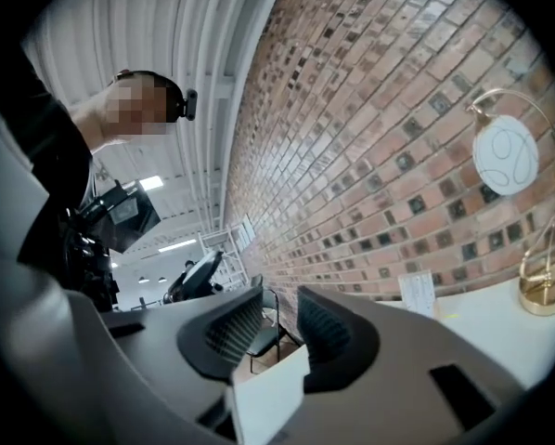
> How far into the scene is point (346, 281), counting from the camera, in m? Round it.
0.58
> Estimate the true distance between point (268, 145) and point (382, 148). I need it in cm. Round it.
66
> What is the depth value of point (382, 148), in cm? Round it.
32
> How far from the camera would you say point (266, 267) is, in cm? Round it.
147
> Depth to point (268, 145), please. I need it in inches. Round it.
32
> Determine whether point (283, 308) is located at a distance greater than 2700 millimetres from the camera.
no
